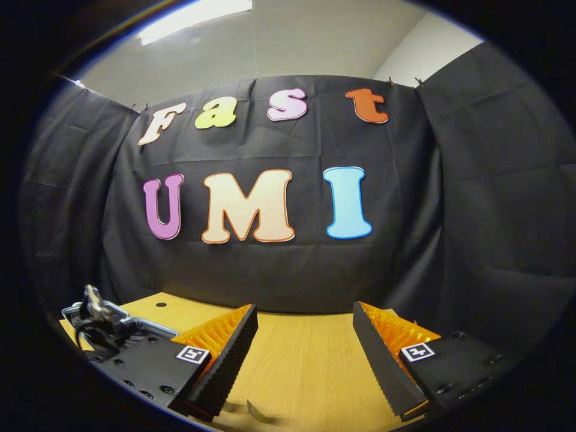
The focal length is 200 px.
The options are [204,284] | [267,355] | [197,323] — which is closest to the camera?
[267,355]

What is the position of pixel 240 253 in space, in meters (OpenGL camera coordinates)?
(-0.187, -0.163, -0.713)

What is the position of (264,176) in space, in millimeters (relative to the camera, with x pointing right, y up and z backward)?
(-92, 174, -734)

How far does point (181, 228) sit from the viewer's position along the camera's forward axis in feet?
2.395

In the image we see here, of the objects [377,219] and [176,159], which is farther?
[176,159]

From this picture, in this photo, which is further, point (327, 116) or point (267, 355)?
point (327, 116)

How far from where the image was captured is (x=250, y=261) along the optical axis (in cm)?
70.8

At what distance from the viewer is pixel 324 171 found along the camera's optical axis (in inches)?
28.10

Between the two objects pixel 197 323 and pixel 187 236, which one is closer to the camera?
pixel 197 323

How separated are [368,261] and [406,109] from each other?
34.16 inches

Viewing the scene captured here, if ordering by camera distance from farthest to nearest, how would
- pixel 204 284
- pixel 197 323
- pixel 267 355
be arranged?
pixel 204 284 > pixel 197 323 > pixel 267 355

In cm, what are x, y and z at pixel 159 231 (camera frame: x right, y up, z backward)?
(-57.6, -7.2, -71.5)

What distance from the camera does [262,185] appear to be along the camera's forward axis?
0.730 m

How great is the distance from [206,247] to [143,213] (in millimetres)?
408

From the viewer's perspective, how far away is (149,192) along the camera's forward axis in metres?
0.719

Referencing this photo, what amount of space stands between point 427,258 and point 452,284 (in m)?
0.191

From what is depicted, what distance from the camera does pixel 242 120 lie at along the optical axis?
0.764 meters

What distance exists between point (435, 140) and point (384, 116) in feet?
0.955

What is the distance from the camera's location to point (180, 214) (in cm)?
72.4

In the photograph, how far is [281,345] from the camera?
44.8 centimetres

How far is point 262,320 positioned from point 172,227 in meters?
0.558

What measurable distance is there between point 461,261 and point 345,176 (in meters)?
0.639

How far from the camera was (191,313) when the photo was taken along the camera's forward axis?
601 millimetres
